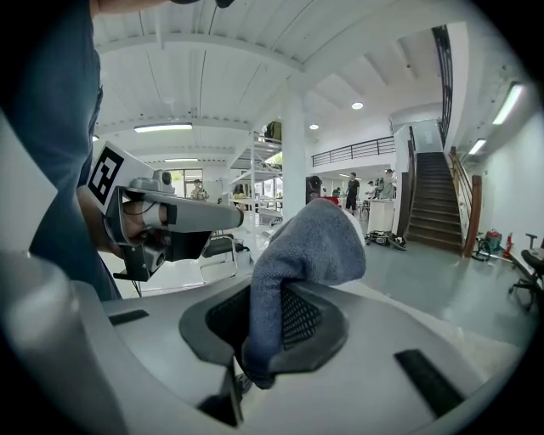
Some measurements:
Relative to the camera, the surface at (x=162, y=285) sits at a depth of 131.6 centimetres.
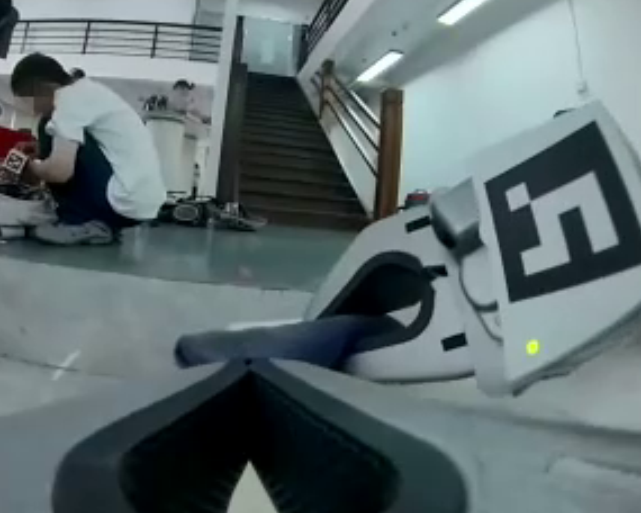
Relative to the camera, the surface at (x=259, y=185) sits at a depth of 309.7 centimetres.
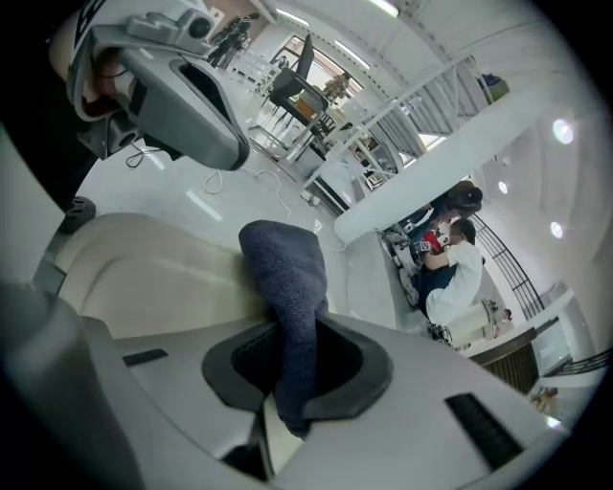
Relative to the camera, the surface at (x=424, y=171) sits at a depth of 79.5 centimetres.
